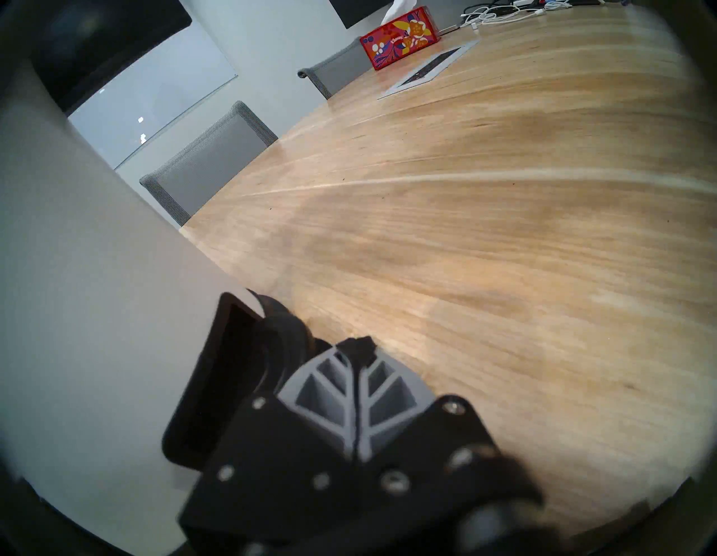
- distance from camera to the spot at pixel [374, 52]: 81.2 cm
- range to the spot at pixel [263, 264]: 24.0 cm
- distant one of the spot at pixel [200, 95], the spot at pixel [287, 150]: the spot at pixel [200, 95]
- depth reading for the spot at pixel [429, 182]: 18.7 cm
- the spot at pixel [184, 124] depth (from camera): 203.0 cm
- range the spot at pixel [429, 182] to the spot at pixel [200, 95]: 274.7 cm
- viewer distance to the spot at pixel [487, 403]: 8.3 cm
